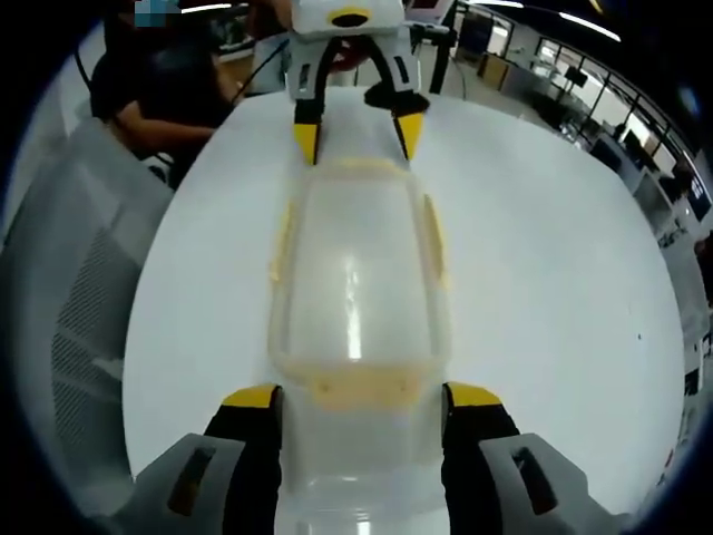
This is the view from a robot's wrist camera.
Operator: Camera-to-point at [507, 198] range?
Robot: about 210 mm
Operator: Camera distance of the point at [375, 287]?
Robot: about 156 mm
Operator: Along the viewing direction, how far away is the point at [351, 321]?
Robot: about 145 mm
